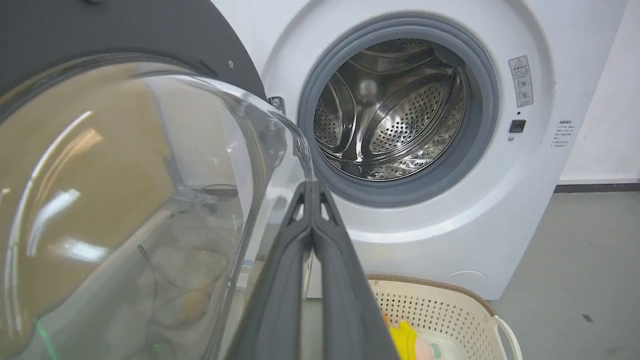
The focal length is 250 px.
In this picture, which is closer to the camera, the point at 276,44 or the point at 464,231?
the point at 276,44

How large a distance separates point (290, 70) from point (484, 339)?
0.614m

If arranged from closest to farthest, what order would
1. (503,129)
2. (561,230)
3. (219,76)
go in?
(219,76), (503,129), (561,230)

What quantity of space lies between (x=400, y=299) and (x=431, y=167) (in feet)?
1.009

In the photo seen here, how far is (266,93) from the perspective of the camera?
0.410m

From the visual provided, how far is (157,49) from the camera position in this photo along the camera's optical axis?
0.183 m

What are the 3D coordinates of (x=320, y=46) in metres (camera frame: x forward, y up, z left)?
(0.370, 0.195, -0.003)

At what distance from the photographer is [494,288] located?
0.570 metres

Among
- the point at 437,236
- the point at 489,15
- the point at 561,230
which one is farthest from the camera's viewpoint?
the point at 561,230

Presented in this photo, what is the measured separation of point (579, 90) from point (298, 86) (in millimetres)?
435

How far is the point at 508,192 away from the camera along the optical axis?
0.443m

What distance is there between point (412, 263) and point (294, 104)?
42.9 cm

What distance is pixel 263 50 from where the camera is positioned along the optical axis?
1.193ft

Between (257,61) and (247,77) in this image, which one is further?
(257,61)

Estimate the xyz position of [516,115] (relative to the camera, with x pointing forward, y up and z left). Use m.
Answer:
(0.393, 0.096, -0.328)

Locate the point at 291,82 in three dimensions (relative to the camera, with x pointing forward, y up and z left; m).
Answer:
(0.400, 0.149, 0.044)

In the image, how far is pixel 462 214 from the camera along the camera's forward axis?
0.490 metres

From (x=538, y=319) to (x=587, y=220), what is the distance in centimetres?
56.4

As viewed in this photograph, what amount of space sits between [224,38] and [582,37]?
1.573 ft

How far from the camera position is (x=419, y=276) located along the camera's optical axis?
1.851 ft

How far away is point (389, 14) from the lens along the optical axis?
0.343m

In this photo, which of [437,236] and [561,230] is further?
[561,230]

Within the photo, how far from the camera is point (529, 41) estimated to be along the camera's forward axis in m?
0.338
